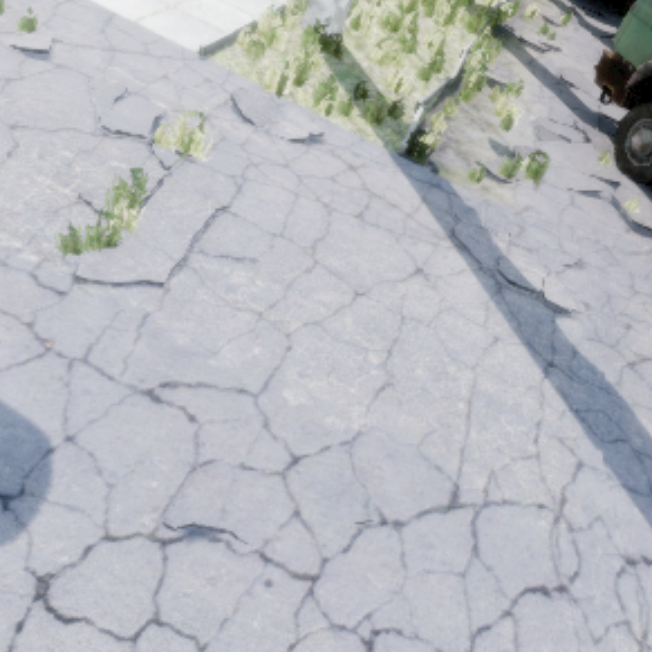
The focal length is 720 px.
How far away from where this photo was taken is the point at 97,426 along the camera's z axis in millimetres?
5103

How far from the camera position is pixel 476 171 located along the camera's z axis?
9.11 metres

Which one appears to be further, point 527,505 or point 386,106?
point 386,106

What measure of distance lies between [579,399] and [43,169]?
5.46 m

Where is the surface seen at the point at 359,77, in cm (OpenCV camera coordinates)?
(51, -378, 1033)

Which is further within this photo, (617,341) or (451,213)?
(451,213)

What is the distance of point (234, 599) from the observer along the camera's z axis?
4635 millimetres

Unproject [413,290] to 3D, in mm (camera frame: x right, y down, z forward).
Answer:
(891, -399, 7203)

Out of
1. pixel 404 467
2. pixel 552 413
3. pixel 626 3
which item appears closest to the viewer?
pixel 404 467

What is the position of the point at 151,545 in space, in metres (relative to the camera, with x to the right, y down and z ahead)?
(-1.04, 1.27, 4.69)

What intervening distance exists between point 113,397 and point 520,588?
314 centimetres

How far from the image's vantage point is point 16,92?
7.34 meters

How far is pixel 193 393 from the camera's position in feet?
18.1

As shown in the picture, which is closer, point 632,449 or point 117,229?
point 117,229

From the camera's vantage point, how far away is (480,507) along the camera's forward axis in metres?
5.66

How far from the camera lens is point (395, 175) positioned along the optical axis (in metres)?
8.65

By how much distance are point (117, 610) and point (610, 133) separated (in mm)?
10959

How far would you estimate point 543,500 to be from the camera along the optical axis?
19.3ft

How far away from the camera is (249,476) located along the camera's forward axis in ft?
17.0

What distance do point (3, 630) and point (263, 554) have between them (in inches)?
57.9

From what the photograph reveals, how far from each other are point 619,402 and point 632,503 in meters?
1.15

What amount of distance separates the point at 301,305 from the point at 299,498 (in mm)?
1881

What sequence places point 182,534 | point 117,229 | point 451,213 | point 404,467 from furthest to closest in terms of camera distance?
point 451,213, point 117,229, point 404,467, point 182,534
